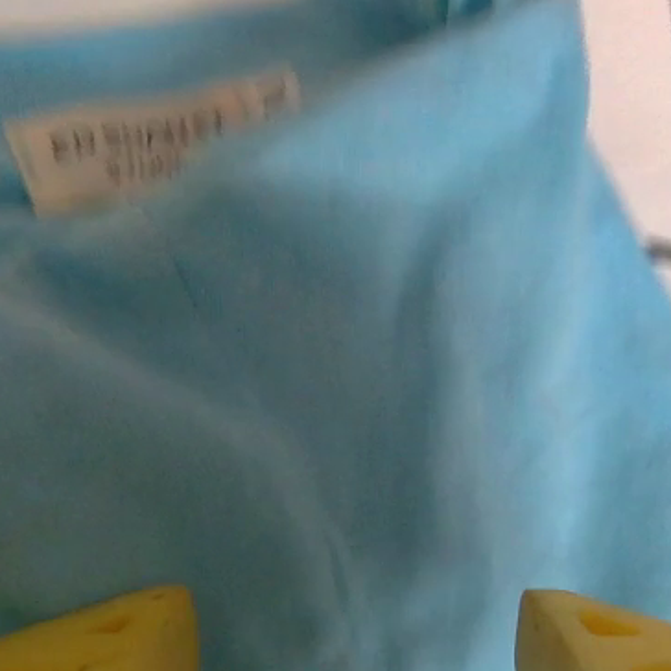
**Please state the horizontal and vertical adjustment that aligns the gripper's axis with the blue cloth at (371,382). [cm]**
Right 0.3 cm; up 1.5 cm.

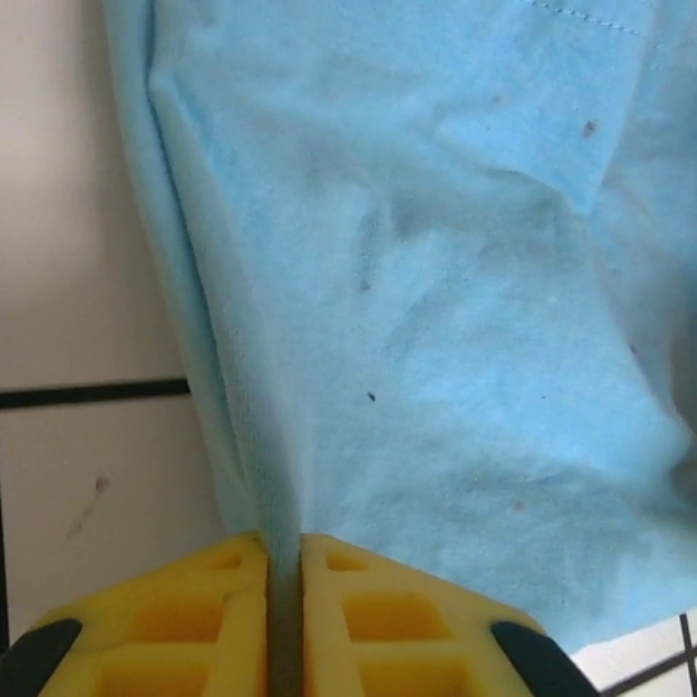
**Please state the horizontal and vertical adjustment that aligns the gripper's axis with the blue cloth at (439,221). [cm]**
Right 3.9 cm; up 3.8 cm.

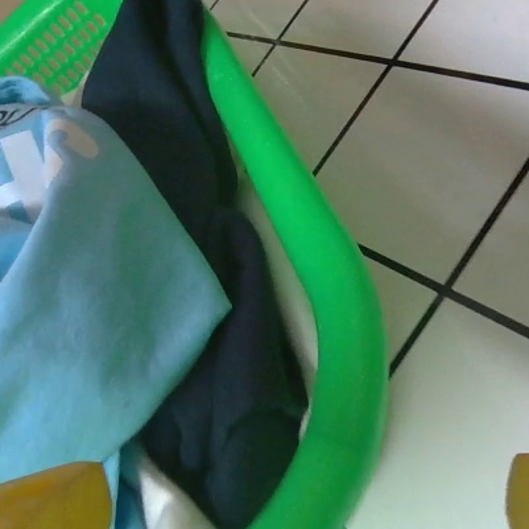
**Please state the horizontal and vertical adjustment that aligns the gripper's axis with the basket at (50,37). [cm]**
Left 16.0 cm; up 7.1 cm.

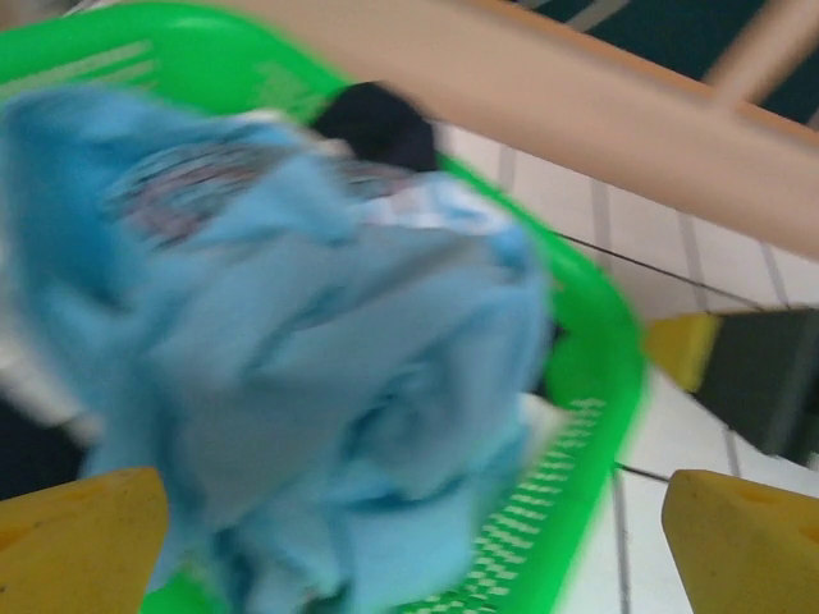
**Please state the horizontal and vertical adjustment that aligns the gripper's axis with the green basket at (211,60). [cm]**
Left 13.3 cm; up 7.2 cm.

